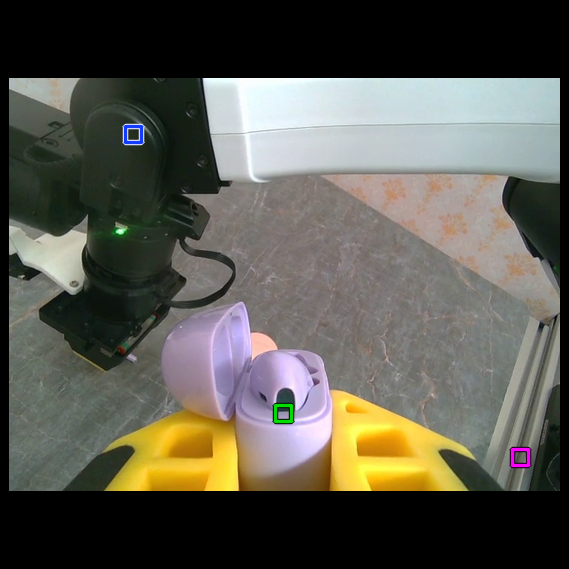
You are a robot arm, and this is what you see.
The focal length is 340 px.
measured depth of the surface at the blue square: 6 inches
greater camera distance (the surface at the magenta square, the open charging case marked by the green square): the surface at the magenta square
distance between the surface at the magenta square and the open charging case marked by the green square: 18 inches
